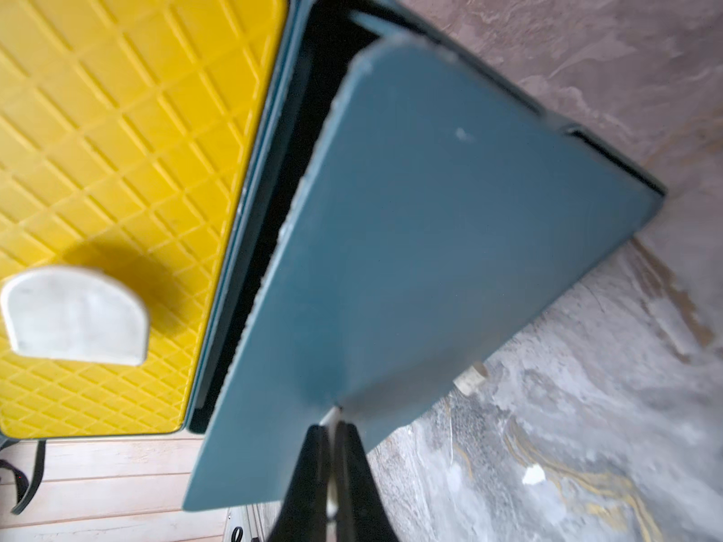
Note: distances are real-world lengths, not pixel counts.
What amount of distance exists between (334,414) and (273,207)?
0.063m

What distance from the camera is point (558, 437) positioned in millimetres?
150

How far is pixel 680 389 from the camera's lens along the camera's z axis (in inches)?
4.70

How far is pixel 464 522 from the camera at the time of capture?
18.3 centimetres

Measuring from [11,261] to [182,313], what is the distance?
0.044m

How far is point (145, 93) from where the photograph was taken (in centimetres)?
5.8

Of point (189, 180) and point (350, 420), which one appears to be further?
point (350, 420)

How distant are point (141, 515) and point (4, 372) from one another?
67.2 centimetres

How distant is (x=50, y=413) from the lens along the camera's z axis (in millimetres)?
111

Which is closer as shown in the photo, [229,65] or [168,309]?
[229,65]

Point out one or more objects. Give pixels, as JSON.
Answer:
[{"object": "teal drawer", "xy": [434, 225]}]

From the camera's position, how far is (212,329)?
10.4 cm

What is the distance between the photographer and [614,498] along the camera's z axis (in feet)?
0.426

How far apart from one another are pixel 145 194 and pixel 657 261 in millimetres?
179

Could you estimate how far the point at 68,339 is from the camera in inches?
3.17

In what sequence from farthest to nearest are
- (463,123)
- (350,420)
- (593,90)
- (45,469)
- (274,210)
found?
(45,469) > (593,90) > (350,420) > (274,210) > (463,123)

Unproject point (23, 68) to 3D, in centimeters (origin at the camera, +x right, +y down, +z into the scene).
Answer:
(-6.3, -3.5, 5.0)

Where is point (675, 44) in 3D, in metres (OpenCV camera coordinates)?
(0.127, -0.086, 0.135)
